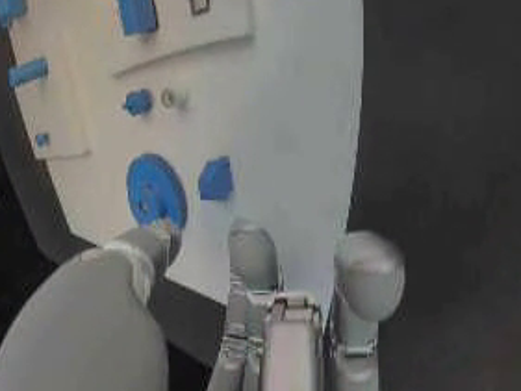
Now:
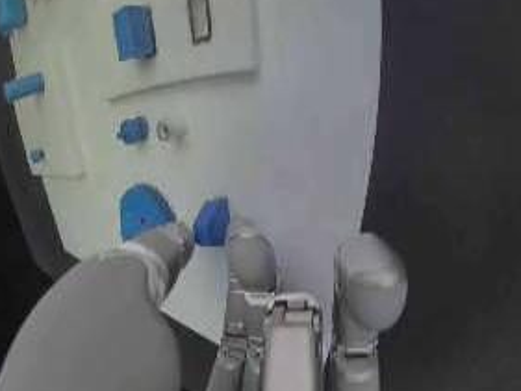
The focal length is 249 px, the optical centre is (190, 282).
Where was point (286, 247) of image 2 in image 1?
[286, 199]
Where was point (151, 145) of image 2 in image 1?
[155, 114]
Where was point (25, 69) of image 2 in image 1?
[26, 56]
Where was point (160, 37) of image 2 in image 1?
[161, 12]
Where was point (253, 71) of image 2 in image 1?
[249, 36]
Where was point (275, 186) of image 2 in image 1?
[273, 142]
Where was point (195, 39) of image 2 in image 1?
[195, 11]
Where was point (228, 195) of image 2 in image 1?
[230, 154]
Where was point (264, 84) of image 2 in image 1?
[259, 48]
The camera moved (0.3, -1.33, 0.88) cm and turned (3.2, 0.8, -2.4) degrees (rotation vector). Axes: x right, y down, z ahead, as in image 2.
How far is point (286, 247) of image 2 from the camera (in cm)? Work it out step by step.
Same point in image 1: (286, 199)
Lens distortion: too large to triangulate
Estimated depth ≈ 13.1 cm
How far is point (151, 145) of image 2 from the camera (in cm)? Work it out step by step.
Same point in image 1: (155, 114)
Lens distortion: too large to triangulate
Estimated depth ≈ 15.9 cm
